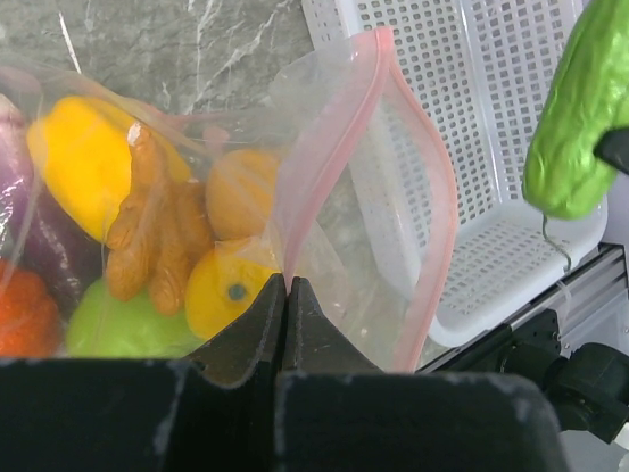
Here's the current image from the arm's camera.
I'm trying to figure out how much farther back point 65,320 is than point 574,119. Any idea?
6.2 cm.
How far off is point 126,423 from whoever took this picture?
3.0 cm.
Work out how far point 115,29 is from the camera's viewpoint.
31.0 cm.
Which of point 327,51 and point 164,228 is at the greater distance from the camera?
Point 327,51.
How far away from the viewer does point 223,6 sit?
34.6 cm.
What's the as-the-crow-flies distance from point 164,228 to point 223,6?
19.7 cm.
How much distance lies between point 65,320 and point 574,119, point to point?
29.5 cm.
